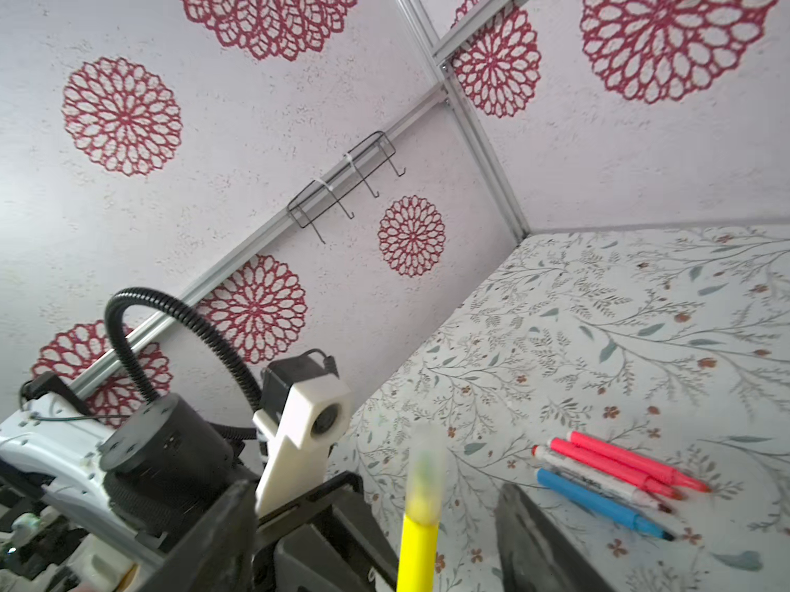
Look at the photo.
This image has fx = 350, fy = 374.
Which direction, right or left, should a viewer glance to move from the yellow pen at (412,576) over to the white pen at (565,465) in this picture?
right
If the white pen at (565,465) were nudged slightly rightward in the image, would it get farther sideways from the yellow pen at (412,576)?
yes
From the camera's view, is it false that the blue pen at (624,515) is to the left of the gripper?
yes
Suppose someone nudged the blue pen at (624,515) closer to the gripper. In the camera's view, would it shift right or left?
left
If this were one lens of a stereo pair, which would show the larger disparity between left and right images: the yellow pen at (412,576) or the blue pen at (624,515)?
the yellow pen
